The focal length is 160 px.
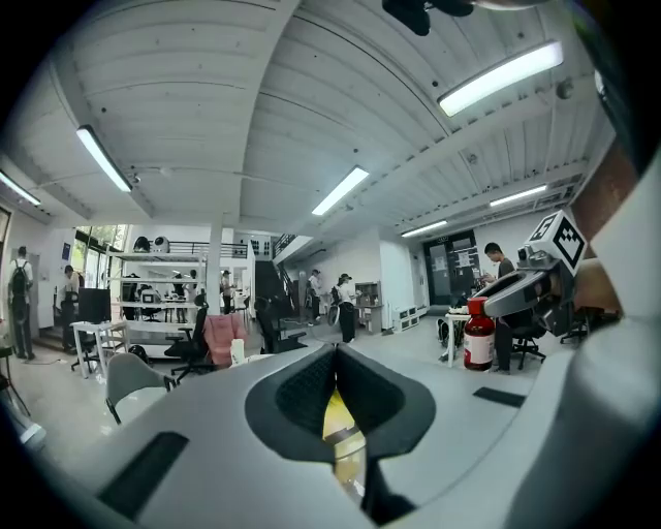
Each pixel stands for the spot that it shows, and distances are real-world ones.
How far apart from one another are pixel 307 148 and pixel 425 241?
5.065 metres

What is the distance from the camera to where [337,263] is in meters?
5.126

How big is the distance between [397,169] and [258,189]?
2202 mm

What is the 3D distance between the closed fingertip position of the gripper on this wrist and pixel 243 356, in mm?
1293

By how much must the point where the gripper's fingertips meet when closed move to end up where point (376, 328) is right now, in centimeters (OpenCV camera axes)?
(110.4, 152.3, 358.5)

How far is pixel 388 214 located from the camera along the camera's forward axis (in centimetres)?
349.1

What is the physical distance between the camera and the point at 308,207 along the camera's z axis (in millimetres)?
3030

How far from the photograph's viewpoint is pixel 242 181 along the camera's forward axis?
2020 mm

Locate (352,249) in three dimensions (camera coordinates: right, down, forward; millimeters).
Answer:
(610, -480, 4603)

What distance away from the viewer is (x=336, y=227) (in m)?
4.120

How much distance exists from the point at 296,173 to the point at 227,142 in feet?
3.311

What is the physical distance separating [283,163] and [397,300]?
3.929 metres

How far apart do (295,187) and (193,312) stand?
3.179 m

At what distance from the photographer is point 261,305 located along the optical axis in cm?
184.8

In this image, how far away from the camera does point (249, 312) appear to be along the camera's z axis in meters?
4.822

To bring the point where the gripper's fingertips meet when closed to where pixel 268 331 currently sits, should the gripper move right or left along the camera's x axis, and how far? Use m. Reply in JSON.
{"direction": "left", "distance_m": 0.809}

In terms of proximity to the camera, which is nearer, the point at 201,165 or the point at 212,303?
the point at 201,165

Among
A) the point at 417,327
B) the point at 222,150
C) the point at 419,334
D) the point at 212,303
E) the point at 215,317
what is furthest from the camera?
the point at 417,327

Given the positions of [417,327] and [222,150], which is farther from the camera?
[417,327]

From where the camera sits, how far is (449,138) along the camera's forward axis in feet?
4.220

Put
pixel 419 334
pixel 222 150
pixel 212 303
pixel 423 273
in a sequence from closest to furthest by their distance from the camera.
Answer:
pixel 222 150
pixel 212 303
pixel 419 334
pixel 423 273

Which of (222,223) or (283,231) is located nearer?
(222,223)

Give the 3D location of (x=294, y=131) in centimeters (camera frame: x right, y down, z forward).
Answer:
(-40.6, -145.6, 136.3)

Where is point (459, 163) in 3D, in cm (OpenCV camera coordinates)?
(192.4, -154.9, 172.4)

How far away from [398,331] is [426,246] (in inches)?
133.26

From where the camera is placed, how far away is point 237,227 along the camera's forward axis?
2.999 meters

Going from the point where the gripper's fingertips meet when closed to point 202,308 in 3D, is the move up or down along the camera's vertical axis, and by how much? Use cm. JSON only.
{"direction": "down", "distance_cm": 53.1}
